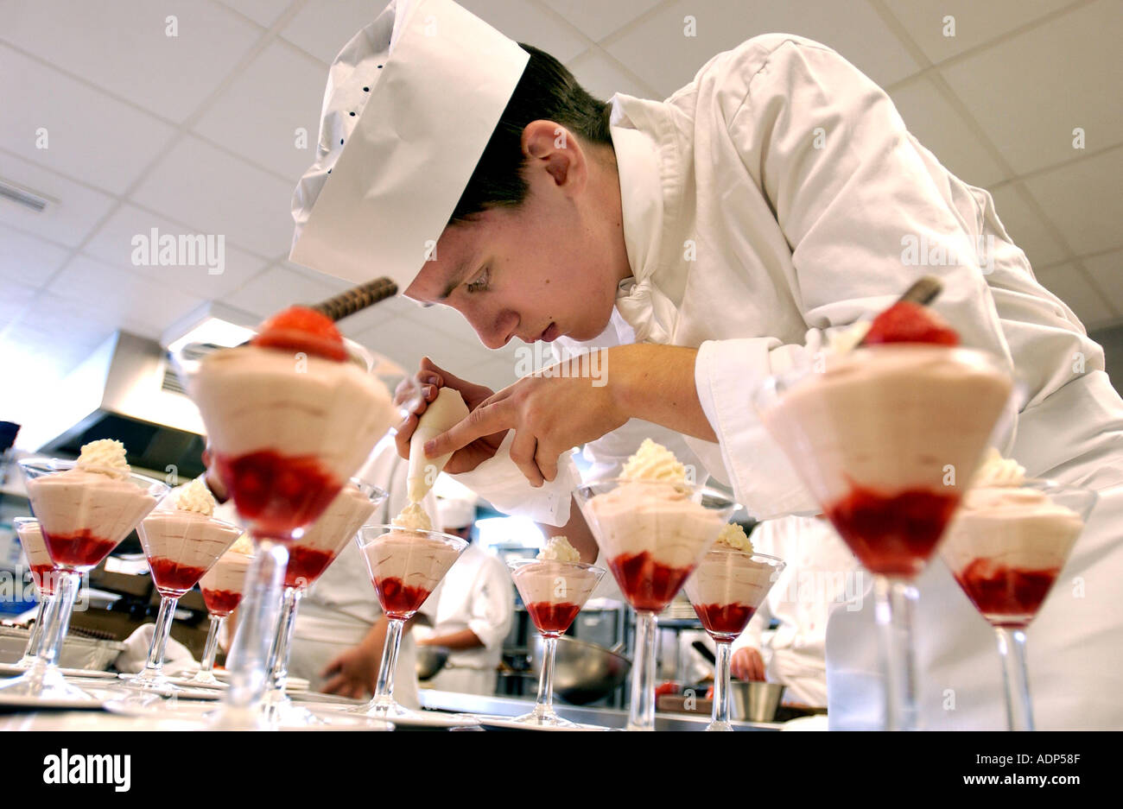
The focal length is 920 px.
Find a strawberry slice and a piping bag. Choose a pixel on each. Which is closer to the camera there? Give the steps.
Strawberry slice: pixel (910, 326), depth ≈ 33.9 cm
Piping bag: pixel (428, 431), depth ≈ 70.4 cm
Comparison: 33.9 < 70.4
Closer: strawberry slice
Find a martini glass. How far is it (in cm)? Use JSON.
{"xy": [280, 469], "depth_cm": 38.1}
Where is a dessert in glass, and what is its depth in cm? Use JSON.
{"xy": [891, 457], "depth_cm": 35.2}
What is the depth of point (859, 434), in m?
0.353
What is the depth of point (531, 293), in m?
0.702
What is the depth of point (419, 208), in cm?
68.9
